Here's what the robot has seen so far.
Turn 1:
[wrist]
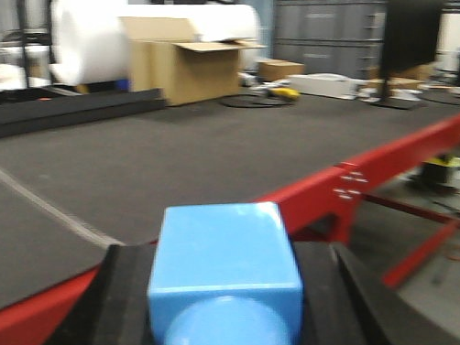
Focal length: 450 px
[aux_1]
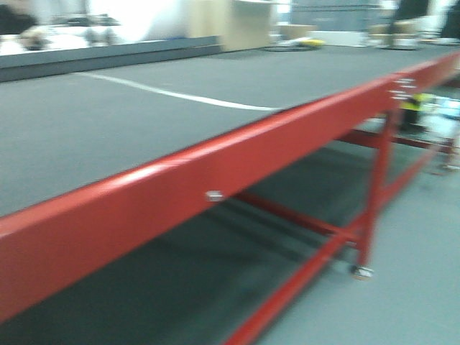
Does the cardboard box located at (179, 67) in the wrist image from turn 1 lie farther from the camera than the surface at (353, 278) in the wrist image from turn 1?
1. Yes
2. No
1
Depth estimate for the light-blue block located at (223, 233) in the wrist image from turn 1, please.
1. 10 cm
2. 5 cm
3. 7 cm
1
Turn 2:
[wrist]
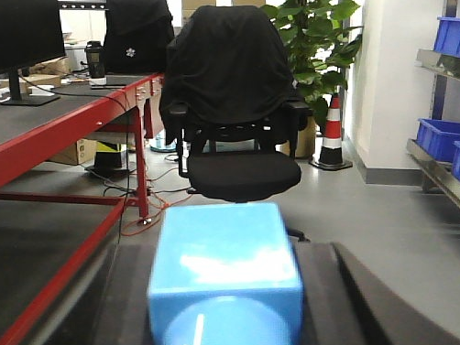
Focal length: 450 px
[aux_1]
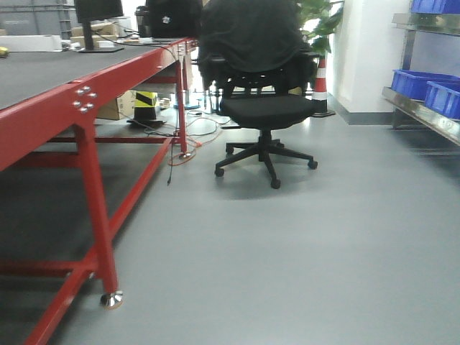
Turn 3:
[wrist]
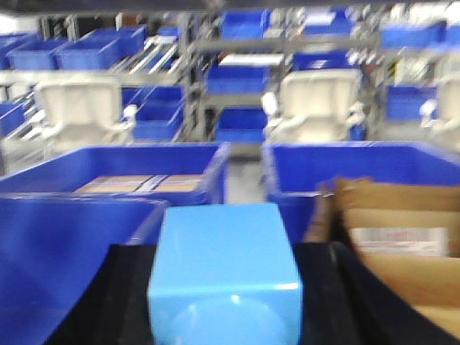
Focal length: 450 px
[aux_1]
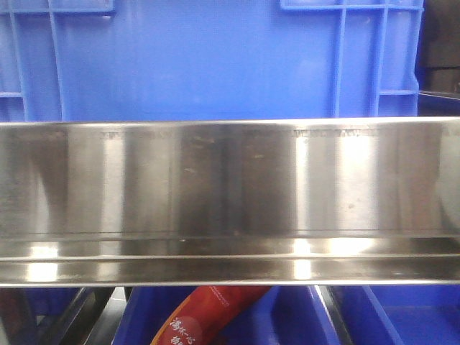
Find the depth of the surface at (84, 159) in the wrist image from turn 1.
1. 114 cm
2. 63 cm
1
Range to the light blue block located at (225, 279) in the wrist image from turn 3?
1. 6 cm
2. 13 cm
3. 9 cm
3
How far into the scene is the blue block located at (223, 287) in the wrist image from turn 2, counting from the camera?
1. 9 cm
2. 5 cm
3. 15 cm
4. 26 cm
1
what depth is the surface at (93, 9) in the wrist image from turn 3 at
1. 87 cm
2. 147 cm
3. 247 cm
1
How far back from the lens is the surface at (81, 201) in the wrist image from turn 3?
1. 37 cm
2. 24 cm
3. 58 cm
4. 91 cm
3
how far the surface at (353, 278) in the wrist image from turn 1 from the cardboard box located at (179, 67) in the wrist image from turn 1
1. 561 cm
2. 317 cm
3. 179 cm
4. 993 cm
3
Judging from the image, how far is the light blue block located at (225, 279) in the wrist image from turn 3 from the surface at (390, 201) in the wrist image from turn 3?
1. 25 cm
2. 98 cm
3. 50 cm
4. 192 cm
3
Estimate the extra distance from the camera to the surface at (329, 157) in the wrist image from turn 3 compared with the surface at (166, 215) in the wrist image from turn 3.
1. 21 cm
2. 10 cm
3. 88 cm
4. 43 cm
3
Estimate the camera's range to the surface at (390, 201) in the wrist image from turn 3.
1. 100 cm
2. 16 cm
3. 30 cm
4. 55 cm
4
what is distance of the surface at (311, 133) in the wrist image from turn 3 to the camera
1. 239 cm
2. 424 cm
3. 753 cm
1
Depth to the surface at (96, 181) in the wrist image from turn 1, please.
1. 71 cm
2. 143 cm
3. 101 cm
3
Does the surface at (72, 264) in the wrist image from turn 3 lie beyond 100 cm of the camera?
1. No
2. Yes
1
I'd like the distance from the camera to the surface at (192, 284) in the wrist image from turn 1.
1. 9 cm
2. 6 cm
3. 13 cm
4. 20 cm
1
